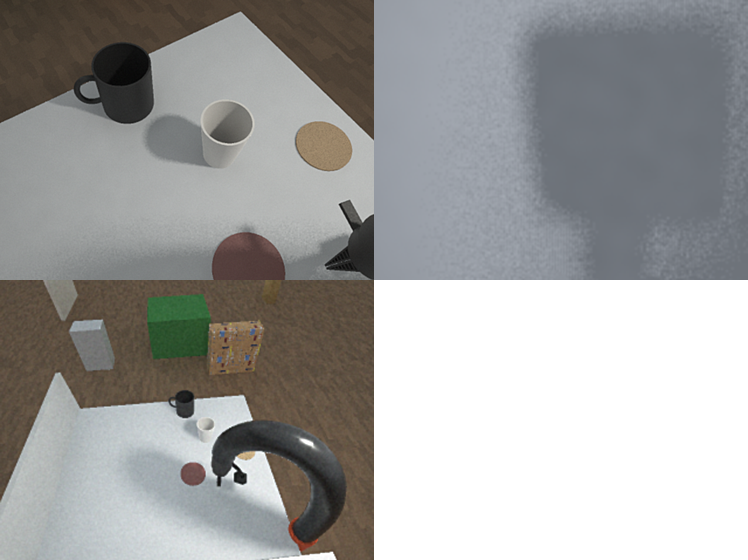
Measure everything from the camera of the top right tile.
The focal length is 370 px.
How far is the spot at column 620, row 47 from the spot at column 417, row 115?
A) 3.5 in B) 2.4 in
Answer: B
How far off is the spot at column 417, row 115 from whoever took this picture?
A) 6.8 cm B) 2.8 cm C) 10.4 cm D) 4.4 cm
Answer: C
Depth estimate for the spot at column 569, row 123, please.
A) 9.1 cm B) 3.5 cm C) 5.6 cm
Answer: A
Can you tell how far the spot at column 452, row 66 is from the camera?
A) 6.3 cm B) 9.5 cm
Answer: B
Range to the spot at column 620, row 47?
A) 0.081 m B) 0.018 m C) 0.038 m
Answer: A
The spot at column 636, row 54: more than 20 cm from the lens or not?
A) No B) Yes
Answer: A
